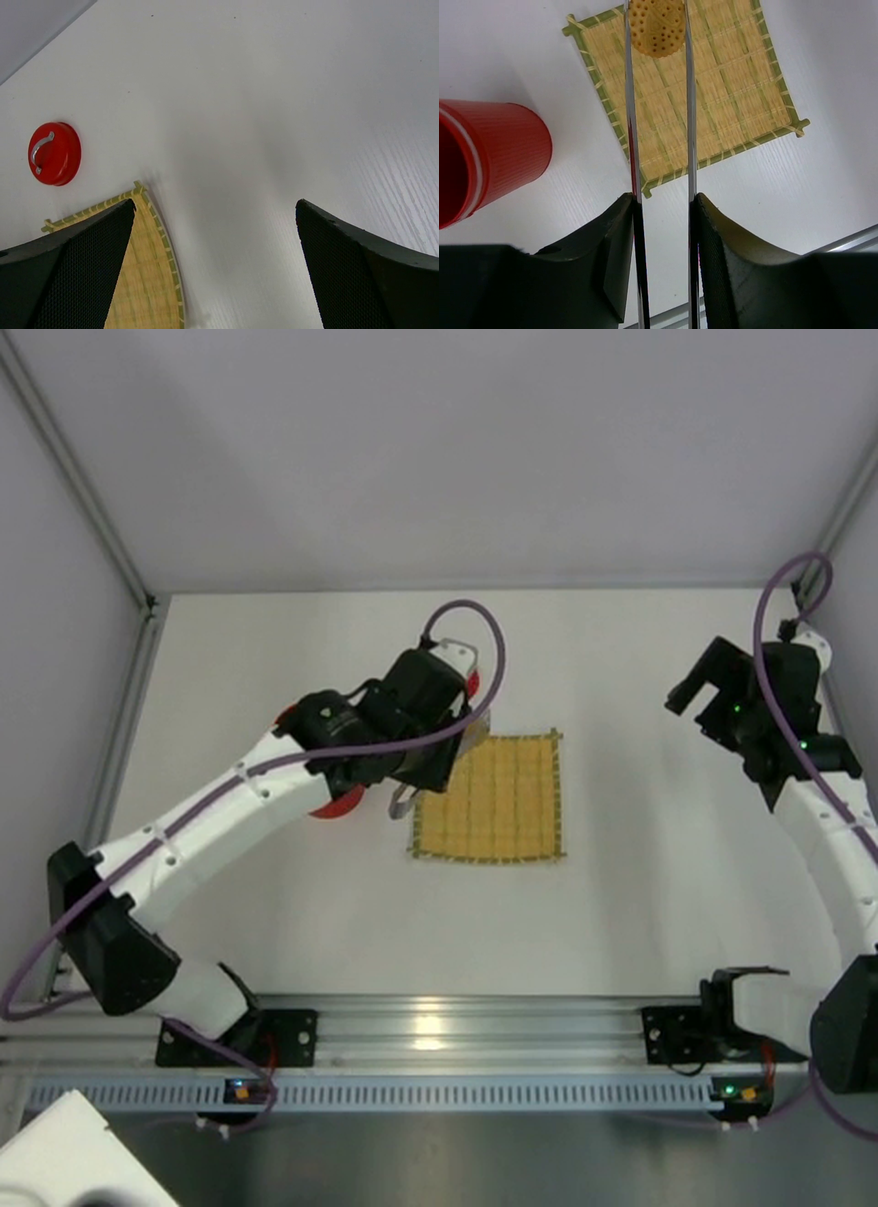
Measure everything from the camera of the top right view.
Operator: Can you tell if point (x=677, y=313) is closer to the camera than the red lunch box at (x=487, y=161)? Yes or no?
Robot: No
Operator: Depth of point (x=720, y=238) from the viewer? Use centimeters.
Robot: 8 centimeters
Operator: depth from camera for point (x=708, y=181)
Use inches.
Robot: 14 inches
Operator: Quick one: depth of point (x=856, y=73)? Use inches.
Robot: 13 inches
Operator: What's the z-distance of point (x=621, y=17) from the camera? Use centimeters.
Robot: 30 centimeters
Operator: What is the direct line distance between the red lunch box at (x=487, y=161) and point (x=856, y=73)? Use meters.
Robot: 0.41 meters
